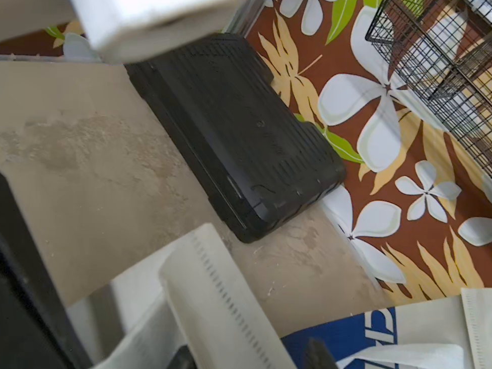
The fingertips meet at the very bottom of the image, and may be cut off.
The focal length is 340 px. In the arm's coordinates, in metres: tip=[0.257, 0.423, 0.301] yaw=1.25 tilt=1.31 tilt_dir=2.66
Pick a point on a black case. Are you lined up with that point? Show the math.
Black case: at (262, 159)
Where the gripper would land, going straight down: (243, 367)
Offset right in the picture ≈ 0.138 m
Offset up in the picture ≈ 0.343 m
Picture right, in the arm's axes = (cos(yaw), sin(yaw)) = (cos(1.25), sin(1.25)) = (0.315, 0.949)
Picture up, in the arm's axes = (-sin(yaw), cos(yaw)) = (-0.949, 0.315)
Move = offset right × picture right + offset up × picture up = 0.138 × (0.315, 0.949) + 0.343 × (-0.949, 0.315) = (-0.282, 0.239) m
Target = tip + move = (0.257, 0.423) + (-0.282, 0.239) = (-0.025, 0.662) m
Length of the move = √((-0.282)² + 0.239²) = 0.370 m
Lined up (within 0.02 m)? 0.370 ≥ 0.02, so no
